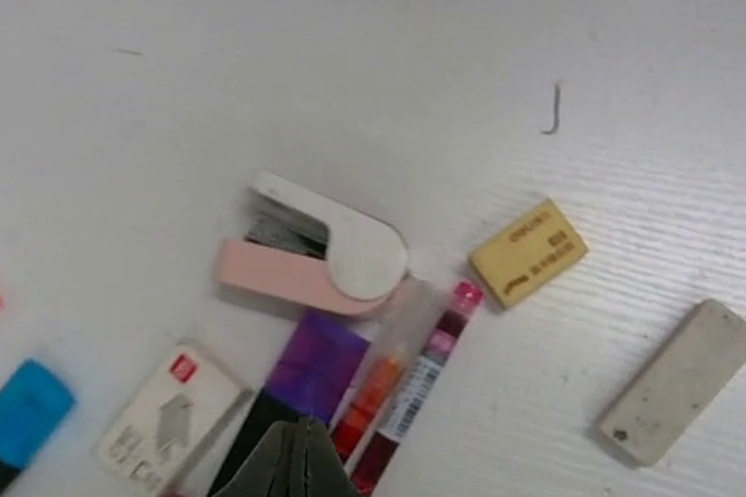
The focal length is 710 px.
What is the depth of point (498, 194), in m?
0.244
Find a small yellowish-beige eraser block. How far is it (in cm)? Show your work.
Position in the image: (540, 245)
Edges: (485, 283), (570, 225)
Size in pixels = sqrt((570 - 485)**2 + (283 - 225)**2) = 103 px
True size ~ 3.3 cm
Depth = focal length * true size / size in pixels = 710 * 3.3 / 103 = 22.7 cm
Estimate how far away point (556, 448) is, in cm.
23.4
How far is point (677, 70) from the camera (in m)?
0.235
